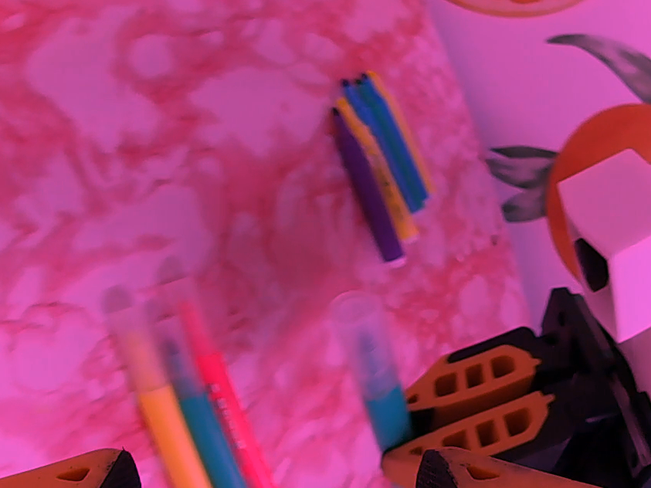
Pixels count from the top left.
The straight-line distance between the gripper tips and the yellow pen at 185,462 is 5 in.
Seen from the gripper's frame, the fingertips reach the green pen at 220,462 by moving 1 in left, 4 in down and 3 in forward.
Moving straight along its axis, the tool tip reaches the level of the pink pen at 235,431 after 4 in.
